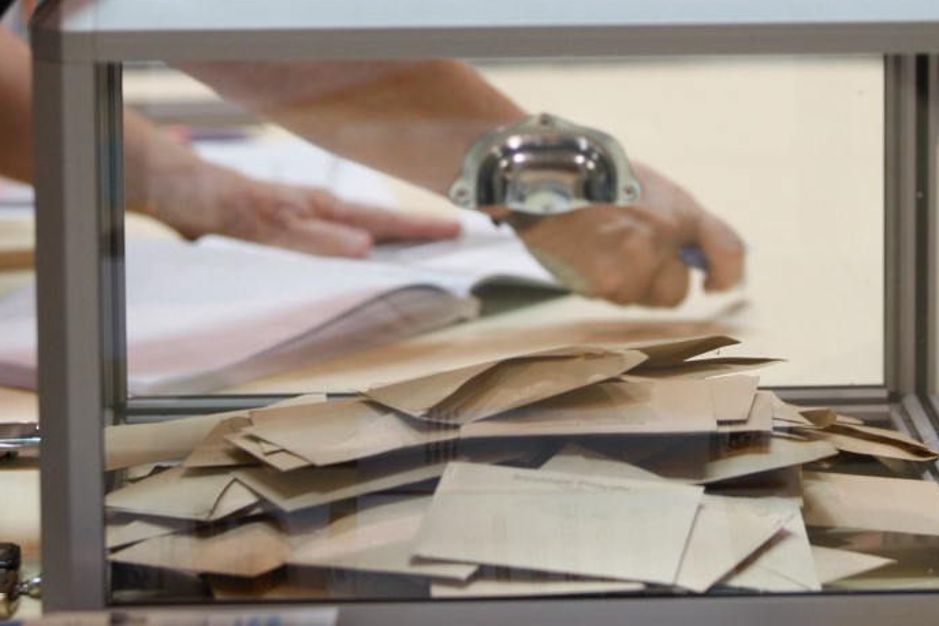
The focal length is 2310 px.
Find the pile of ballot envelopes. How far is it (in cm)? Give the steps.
Location: (515, 484)
Edges: (105, 505), (932, 457)
Size in pixels = √((932 − 105)² + (505 − 457)²) = 828 px
Real size ≈ 42.4 cm
Depth = focal length × real size ÷ size in pixels = 2310 × 42.4 ÷ 828 = 118.3 cm
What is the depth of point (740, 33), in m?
1.10
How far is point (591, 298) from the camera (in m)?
1.52
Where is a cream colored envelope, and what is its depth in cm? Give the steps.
Location: (559, 522)
Edges: (428, 514), (688, 531)
Size in pixels = √((688 − 428)² + (531 − 514)²) = 261 px
Real size ≈ 13.0 cm
Depth = focal length × real size ÷ size in pixels = 2310 × 13.0 ÷ 261 = 115.1 cm
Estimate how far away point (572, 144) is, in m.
1.18
